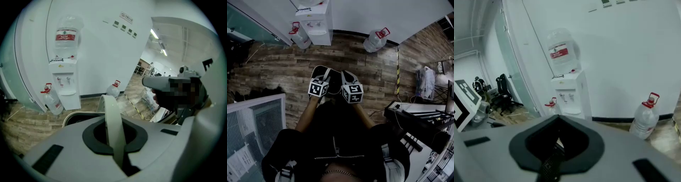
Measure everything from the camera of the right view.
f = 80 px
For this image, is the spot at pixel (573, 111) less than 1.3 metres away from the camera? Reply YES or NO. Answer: YES.
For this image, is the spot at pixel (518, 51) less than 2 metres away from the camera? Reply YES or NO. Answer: YES.
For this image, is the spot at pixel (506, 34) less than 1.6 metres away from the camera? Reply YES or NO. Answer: YES.
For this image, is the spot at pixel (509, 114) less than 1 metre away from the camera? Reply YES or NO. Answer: NO.
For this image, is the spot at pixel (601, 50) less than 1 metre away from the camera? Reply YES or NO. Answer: YES.
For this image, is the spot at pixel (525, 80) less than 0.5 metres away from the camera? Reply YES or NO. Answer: NO.
